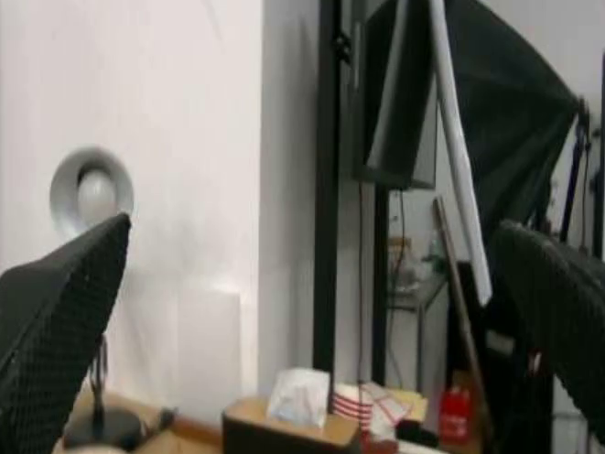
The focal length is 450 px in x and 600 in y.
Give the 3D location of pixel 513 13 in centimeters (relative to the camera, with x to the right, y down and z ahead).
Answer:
(109.6, -83.5, 237.2)

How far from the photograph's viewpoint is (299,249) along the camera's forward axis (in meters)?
1.021

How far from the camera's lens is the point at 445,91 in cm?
110.1

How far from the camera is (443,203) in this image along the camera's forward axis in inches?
102.68

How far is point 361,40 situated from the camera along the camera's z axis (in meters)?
0.783

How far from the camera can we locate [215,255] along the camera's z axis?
2.910 ft

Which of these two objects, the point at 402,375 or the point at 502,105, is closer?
the point at 502,105

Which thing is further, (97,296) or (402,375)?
(402,375)

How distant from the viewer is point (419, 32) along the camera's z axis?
3.499 feet

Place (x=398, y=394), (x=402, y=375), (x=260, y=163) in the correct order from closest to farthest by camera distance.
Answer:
(x=260, y=163) → (x=398, y=394) → (x=402, y=375)

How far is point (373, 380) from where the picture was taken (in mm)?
1443

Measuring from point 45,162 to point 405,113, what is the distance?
88.5cm

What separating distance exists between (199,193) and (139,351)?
1.070 ft

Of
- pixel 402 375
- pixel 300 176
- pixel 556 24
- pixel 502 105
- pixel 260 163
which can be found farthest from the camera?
pixel 556 24

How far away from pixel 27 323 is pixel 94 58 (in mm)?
1062

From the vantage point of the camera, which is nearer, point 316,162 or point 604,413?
point 604,413

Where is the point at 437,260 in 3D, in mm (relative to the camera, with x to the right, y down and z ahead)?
(677, 126, 2307)

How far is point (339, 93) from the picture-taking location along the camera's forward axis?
931 mm

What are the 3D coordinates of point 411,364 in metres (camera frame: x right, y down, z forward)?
(0.420, 0.402, 1.783)

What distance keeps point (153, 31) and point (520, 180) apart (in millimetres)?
936

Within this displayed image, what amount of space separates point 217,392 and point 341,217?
46.9 cm

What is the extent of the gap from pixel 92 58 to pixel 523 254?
1081 mm

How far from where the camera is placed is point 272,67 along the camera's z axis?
0.870 metres
